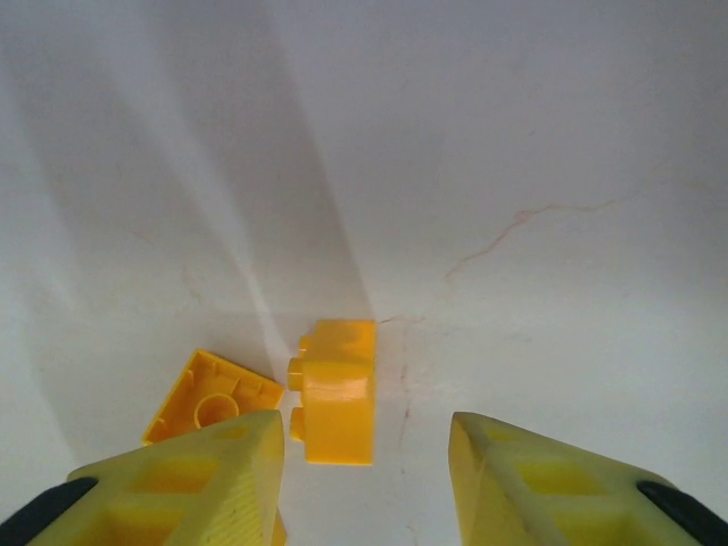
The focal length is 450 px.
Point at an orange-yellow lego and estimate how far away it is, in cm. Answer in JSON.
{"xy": [332, 369], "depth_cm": 11.8}
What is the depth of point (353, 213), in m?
0.138
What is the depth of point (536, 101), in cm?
12.8
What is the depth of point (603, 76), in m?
0.125
